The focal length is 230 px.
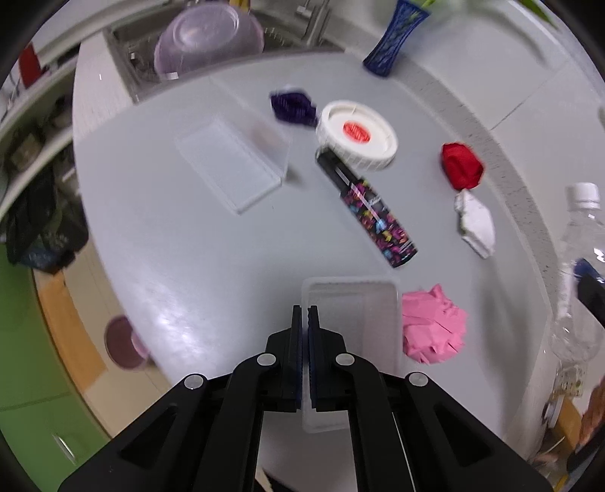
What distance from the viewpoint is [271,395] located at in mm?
65

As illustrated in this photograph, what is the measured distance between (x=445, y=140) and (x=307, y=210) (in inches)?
12.09

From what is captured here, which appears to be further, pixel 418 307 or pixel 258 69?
pixel 258 69

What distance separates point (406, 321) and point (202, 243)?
0.160 metres

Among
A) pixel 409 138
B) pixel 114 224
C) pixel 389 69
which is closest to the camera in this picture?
pixel 114 224

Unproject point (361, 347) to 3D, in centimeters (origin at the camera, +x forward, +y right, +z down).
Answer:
(13.2, 3.5, 5.6)

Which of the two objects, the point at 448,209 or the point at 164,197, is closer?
the point at 164,197

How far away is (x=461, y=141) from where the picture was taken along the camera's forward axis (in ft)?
1.060

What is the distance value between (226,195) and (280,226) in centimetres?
5.2

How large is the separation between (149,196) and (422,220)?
10.52 inches

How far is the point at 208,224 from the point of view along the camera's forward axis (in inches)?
6.60

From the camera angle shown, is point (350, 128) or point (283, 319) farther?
point (350, 128)

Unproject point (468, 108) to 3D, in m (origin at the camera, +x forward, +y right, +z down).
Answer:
(0.277, 0.296, -0.268)

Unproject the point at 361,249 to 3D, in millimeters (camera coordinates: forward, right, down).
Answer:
(196, 49, -6)

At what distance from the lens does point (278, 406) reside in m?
0.065

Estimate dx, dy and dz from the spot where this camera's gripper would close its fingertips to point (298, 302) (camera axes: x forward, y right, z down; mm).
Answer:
(39, -5, -1)

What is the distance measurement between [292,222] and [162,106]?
0.210 metres

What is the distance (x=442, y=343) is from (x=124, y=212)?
27.0cm

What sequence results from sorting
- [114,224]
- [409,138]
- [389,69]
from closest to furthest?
1. [114,224]
2. [409,138]
3. [389,69]

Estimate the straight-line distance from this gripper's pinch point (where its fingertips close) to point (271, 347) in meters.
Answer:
0.044

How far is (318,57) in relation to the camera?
0.292m

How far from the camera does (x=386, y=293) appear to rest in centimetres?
12.1

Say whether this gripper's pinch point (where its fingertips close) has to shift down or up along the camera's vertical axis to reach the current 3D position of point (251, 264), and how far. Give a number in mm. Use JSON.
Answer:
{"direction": "up", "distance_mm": 29}

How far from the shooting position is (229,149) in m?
0.191

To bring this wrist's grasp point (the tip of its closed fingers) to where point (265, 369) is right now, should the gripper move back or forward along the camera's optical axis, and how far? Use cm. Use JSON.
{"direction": "back", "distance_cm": 5.9}

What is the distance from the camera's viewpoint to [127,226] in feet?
0.485

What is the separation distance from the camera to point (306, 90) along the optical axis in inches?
9.70
